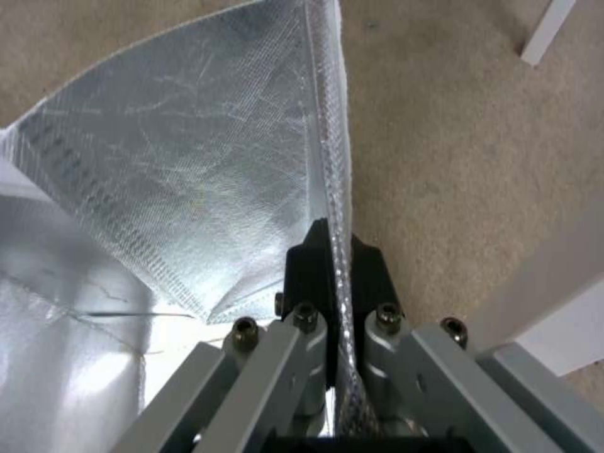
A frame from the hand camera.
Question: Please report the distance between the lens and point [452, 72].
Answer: I'd estimate 51.8 centimetres.

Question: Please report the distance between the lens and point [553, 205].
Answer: I'd estimate 41.0 centimetres.

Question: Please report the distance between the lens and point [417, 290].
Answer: I'd estimate 35.3 centimetres.

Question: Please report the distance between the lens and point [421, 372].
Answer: I'd estimate 7.8 centimetres.

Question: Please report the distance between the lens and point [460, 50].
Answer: I'd estimate 54.5 centimetres.

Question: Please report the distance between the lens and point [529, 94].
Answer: I'd estimate 49.9 centimetres.

